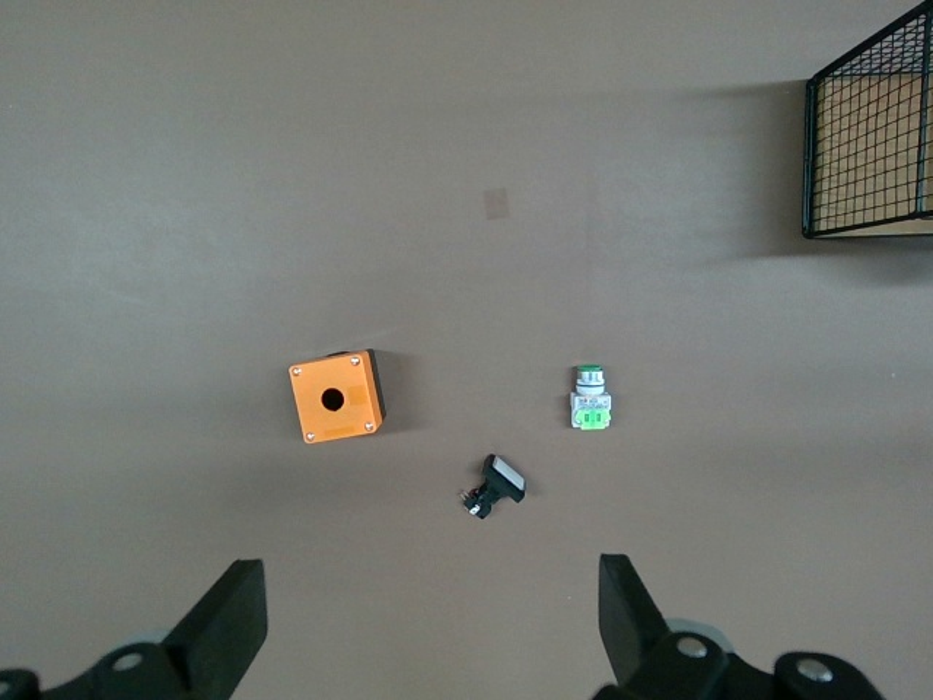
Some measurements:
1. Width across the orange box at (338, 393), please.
8.0 centimeters.
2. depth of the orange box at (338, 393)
54.7 centimeters.
